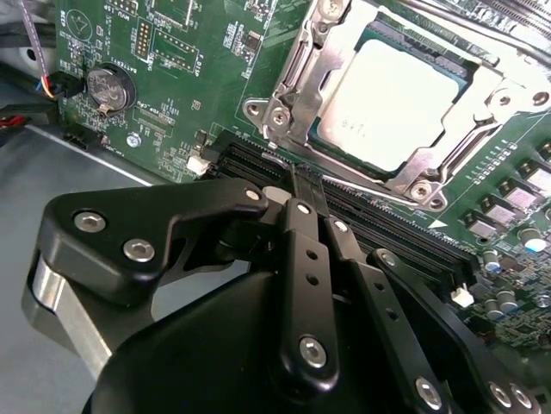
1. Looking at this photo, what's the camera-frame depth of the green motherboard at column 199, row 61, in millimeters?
145 millimeters.
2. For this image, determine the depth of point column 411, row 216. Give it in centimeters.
17 centimeters.
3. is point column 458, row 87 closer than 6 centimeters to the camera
No.
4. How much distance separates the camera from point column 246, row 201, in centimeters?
11 centimeters.
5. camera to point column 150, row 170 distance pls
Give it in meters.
0.19 meters.
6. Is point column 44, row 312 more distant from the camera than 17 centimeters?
No.
